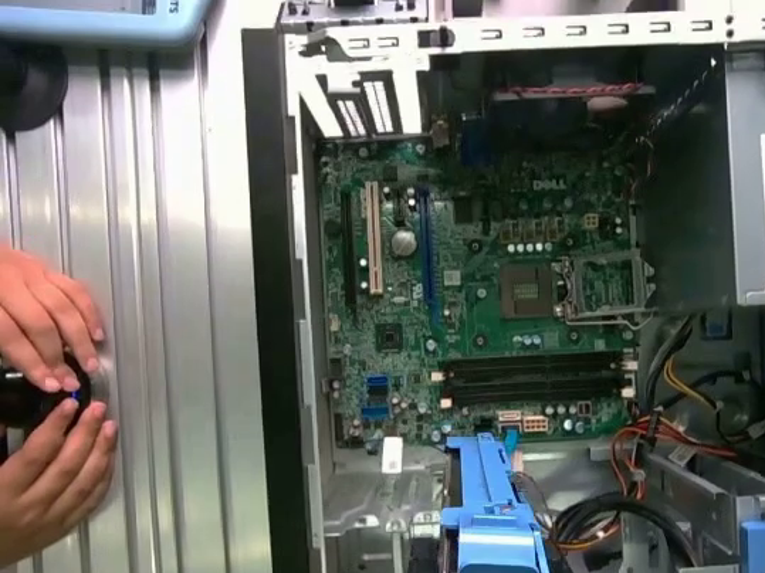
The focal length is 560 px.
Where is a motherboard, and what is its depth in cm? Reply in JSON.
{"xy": [487, 284], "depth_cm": 44.4}
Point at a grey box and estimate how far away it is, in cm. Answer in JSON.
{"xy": [701, 204], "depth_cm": 34.1}
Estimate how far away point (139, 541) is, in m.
0.46
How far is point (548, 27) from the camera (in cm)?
28.8
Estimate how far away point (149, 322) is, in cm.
45.8
